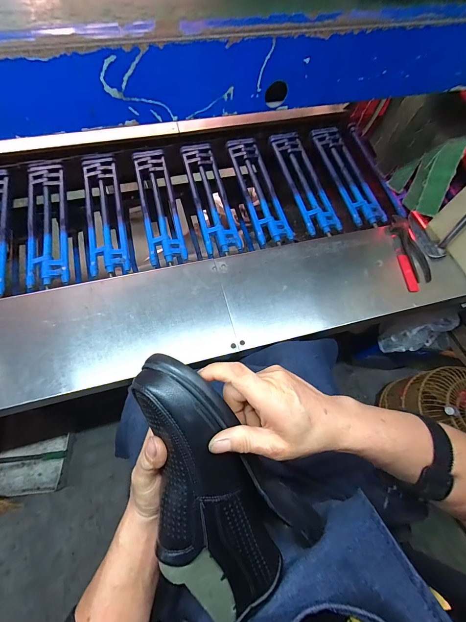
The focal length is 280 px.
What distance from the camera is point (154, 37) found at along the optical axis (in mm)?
262

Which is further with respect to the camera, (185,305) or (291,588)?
(185,305)

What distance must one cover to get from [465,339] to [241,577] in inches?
48.90

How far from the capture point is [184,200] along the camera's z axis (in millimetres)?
1036

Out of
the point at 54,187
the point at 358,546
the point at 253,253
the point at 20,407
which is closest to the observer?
the point at 358,546

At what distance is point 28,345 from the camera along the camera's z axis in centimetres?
56.4

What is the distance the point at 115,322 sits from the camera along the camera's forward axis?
1.913 feet

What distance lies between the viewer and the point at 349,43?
0.306m

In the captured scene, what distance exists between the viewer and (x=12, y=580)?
953mm

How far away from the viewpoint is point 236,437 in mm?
242

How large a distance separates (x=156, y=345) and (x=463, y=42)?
2.070 ft

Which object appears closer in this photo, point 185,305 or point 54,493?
point 185,305

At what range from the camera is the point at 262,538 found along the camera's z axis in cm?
28.6

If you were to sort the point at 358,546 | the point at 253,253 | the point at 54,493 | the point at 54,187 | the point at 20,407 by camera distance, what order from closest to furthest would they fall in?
the point at 358,546
the point at 20,407
the point at 253,253
the point at 54,187
the point at 54,493

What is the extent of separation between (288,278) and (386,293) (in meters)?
0.240

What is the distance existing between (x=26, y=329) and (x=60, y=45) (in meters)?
0.505

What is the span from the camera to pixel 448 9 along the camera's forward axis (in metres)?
0.323

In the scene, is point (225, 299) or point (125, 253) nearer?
point (225, 299)

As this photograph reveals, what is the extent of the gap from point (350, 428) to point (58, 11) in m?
0.505

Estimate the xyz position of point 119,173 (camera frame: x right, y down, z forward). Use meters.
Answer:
(-0.332, -0.404, 0.819)

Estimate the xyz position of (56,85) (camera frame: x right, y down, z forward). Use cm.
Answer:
(-17.1, -21.9, 27.1)

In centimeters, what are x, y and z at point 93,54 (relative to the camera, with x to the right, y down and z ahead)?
(-12.9, -23.8, 25.9)

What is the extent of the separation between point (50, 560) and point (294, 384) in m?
1.330
